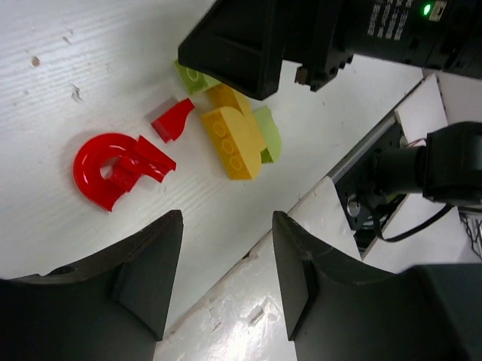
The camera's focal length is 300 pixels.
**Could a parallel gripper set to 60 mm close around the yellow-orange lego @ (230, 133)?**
Yes.

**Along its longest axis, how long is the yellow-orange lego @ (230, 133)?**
64 mm.

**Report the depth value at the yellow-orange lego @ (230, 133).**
232 mm.

